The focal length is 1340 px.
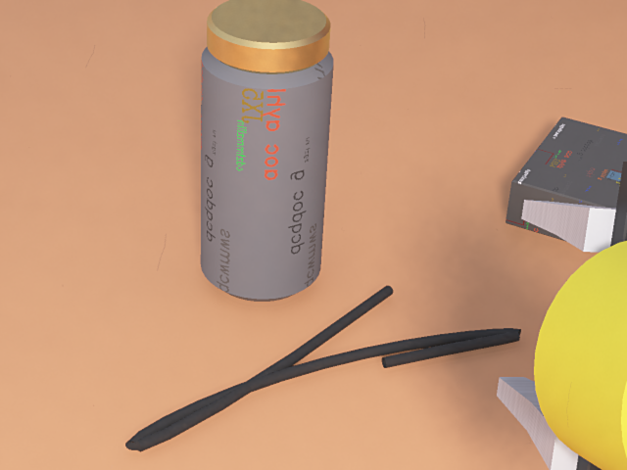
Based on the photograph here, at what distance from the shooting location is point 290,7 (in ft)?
2.00

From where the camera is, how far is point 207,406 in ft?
1.90

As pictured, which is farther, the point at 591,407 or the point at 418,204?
the point at 418,204

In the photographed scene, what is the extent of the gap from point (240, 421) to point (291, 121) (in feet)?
0.44

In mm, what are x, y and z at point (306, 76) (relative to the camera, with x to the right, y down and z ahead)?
(-3, -70, 591)

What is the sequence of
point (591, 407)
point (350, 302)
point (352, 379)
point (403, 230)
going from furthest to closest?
point (403, 230)
point (350, 302)
point (352, 379)
point (591, 407)

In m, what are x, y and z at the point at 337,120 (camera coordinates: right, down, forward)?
(0.015, -0.069, 0.813)

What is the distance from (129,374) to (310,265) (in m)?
0.10

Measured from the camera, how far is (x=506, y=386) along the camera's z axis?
41.2 cm

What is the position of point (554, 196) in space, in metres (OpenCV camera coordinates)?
(0.126, -0.020, 0.702)

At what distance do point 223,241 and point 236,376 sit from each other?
68 millimetres

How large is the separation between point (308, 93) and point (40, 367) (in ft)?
0.56

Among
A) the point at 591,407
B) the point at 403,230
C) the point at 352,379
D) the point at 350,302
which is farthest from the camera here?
the point at 403,230

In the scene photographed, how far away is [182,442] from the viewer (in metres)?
0.57

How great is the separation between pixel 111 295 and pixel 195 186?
4.31 inches

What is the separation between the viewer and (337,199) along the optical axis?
2.419 feet

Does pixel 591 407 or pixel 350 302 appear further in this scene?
pixel 350 302

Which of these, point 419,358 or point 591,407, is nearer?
point 591,407

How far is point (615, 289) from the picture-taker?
332 millimetres

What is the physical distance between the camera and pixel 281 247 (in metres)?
0.63

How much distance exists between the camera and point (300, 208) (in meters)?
0.62

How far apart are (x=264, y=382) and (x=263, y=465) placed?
0.161 ft

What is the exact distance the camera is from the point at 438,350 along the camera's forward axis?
24.48 inches
